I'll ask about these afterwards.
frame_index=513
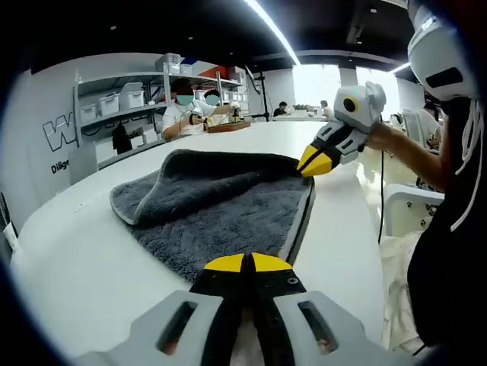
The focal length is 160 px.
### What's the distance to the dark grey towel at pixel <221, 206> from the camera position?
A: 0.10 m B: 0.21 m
B: 0.21 m

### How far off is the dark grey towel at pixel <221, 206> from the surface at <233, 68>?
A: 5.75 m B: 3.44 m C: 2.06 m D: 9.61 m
A: 5.75 m

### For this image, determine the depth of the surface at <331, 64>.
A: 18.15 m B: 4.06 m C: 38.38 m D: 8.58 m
B: 4.06 m

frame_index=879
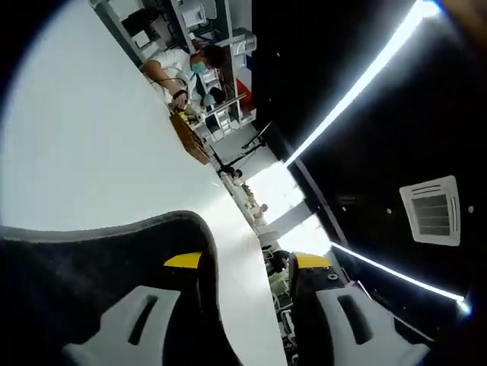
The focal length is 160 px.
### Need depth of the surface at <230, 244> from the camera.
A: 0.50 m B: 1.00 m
A: 0.50 m

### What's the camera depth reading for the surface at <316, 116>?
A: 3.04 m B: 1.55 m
A: 3.04 m

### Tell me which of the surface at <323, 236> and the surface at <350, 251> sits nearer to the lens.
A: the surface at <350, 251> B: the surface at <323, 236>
A: the surface at <350, 251>

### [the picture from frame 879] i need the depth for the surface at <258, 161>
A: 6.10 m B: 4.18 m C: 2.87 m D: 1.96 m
A: 6.10 m

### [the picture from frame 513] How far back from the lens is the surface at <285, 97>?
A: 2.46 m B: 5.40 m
B: 5.40 m

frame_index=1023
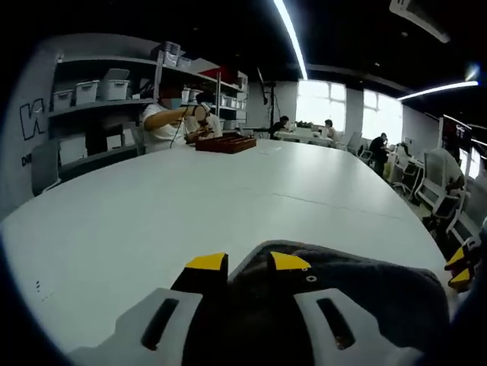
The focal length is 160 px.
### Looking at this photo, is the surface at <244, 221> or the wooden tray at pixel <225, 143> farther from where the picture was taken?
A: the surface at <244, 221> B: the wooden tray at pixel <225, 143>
B: the wooden tray at pixel <225, 143>

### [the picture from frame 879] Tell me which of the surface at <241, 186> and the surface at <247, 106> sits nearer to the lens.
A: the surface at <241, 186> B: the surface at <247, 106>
A: the surface at <241, 186>

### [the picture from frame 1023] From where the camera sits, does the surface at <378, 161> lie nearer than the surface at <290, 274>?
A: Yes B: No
B: No

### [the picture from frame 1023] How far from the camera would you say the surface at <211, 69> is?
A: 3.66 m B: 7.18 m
A: 3.66 m

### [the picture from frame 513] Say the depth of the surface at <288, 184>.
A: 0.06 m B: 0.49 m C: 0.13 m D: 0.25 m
D: 0.25 m

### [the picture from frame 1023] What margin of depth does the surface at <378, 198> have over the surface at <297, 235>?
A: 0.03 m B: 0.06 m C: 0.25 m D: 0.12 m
D: 0.12 m

